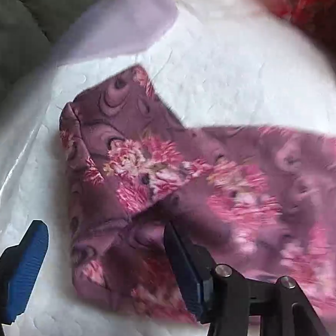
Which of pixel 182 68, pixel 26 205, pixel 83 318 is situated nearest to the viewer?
pixel 83 318

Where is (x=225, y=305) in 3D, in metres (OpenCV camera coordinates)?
(0.020, 0.041, 0.062)

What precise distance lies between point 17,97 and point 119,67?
9.0 centimetres

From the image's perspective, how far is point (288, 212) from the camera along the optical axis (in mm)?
132

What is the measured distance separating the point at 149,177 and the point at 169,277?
50 millimetres

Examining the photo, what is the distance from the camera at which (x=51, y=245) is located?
0.113 metres

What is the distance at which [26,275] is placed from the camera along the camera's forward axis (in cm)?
7.1

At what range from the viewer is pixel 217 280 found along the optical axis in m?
0.074

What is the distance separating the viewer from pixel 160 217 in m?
0.113

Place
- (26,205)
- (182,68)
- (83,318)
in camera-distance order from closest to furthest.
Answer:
(83,318) → (26,205) → (182,68)

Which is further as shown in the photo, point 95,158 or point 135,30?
point 135,30

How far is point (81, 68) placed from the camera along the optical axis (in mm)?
180

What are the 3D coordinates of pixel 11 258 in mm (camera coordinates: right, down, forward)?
(-56, 35, 69)

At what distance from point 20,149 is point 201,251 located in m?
0.133

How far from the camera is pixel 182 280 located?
84 mm

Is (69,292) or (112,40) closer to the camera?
(69,292)

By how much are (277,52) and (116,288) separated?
26.6cm

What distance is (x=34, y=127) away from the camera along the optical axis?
14.8cm

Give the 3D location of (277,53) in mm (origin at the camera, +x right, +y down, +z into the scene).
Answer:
(128, -122, 219)

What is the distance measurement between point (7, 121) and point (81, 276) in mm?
131

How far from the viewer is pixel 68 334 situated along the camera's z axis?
9.3 centimetres

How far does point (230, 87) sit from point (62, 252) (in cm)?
17.2

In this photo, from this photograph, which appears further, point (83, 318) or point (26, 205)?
point (26, 205)
